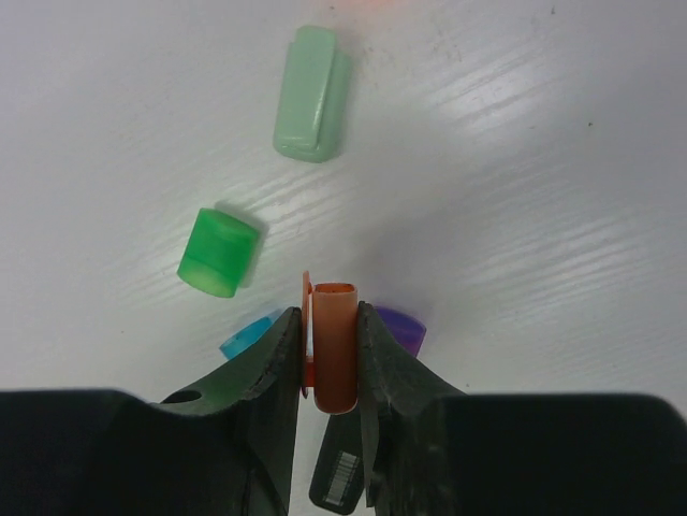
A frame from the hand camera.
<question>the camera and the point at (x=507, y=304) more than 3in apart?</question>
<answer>yes</answer>
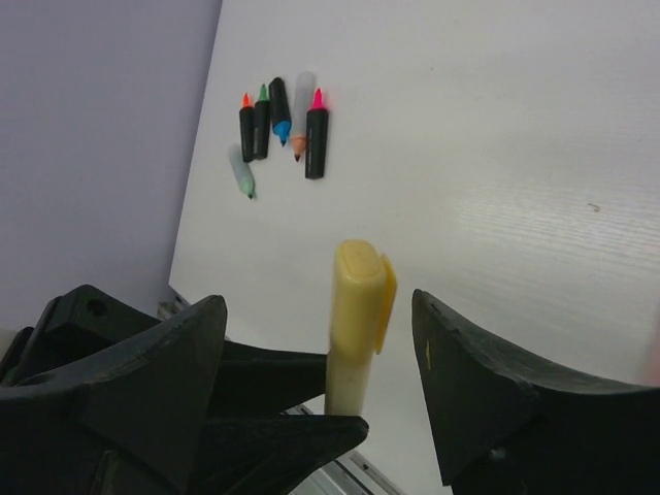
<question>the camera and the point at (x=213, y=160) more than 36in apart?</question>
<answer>no</answer>
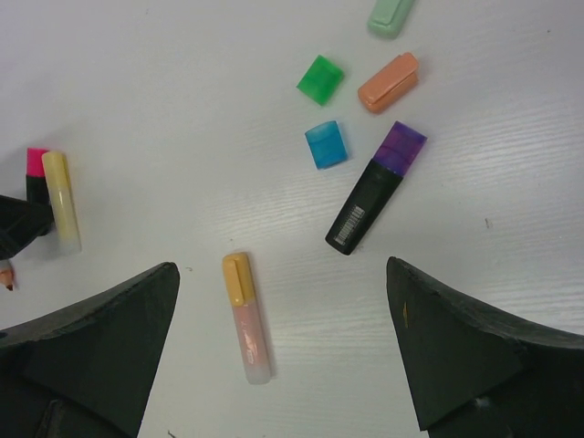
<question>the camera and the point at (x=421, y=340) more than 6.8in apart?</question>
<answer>no</answer>
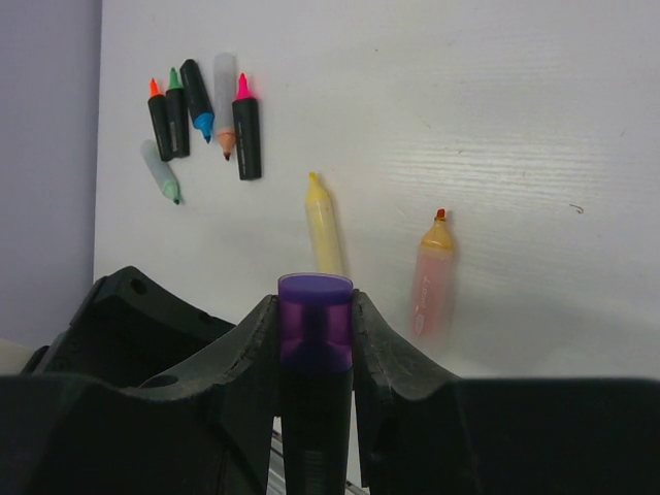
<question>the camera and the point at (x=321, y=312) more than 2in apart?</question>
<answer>yes</answer>
